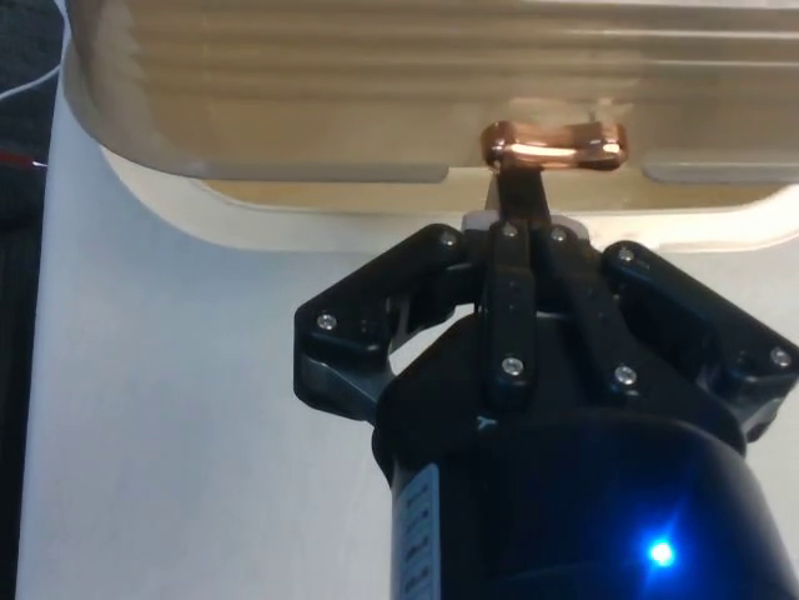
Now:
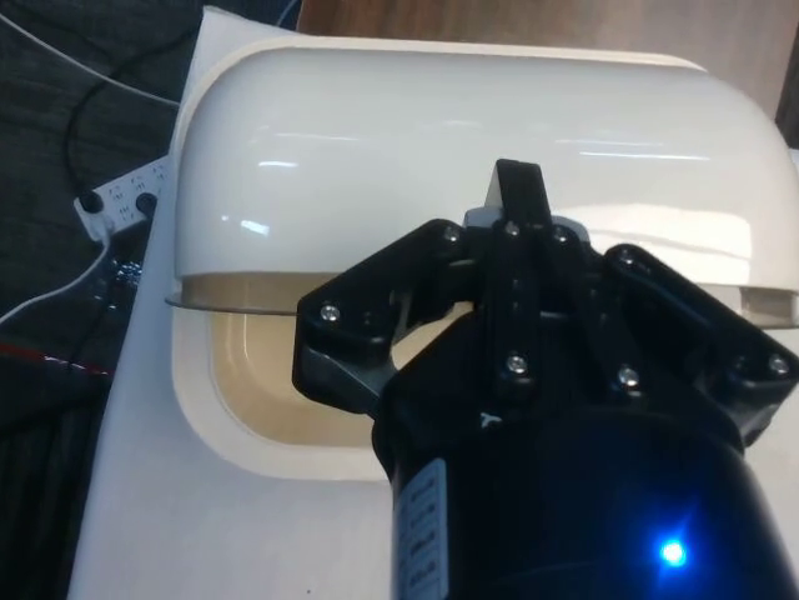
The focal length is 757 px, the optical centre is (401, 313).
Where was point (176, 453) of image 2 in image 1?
[137, 237]
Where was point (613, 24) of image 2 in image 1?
out of view
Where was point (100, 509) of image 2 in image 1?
[53, 305]
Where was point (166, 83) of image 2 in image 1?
out of view
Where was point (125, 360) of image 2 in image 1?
[60, 120]
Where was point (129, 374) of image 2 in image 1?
[67, 138]
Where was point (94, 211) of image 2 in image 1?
out of view
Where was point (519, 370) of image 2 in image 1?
moved
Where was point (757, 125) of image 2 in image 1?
out of view
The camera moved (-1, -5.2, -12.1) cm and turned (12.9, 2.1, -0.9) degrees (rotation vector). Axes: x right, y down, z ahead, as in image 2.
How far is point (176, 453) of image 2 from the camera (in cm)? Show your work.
Same point in image 1: (137, 237)
Lens distortion: small
With the camera's turn undone = (137, 237) rotated by (-12.9, -2.1, 0.9) degrees = (105, 404)
Disparity in x = 105 - 176 = -71 px
Pixels from centre = 105 - 401 = -296 px
Depth = (focal length · move right - pixels from centre · move ahead) / disparity = (757 · (-1) - (-296) · (-12.1)) / (-71) = (-757 - 3581.6) / (-71) = -4338.6 / (-71) = 61.1 cm
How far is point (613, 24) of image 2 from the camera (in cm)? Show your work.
Same point in image 1: out of view, so can't triangulate
Depth ≈ 61.3 cm
